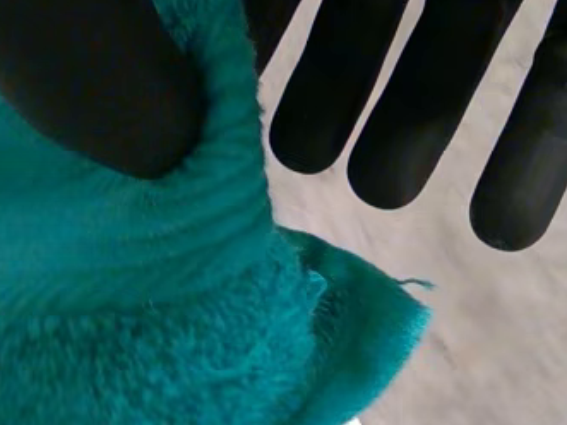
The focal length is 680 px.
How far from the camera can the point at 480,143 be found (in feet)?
1.988

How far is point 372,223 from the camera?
2.154ft

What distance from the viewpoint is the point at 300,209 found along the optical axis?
0.690 metres

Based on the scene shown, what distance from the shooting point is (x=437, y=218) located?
0.627 m

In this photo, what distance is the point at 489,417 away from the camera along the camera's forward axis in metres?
0.610

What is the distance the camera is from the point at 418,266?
0.636 metres

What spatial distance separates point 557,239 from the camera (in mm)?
579
